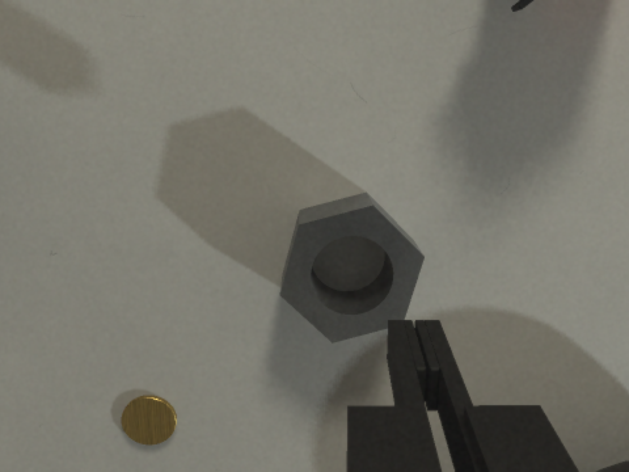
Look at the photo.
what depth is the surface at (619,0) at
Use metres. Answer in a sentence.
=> The surface at (619,0) is at a depth of 0.176 metres.
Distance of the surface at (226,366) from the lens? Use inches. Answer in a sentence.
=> The surface at (226,366) has a depth from the camera of 8.1 inches.
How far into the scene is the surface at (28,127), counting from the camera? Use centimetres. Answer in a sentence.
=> Along the camera's viewing axis, the surface at (28,127) is 18.5 centimetres out.
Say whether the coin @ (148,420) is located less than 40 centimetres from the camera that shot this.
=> yes
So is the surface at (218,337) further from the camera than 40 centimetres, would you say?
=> no
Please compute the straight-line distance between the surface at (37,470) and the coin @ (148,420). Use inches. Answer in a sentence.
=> A string stretched from the surface at (37,470) to the coin @ (148,420) would measure 1.7 inches.
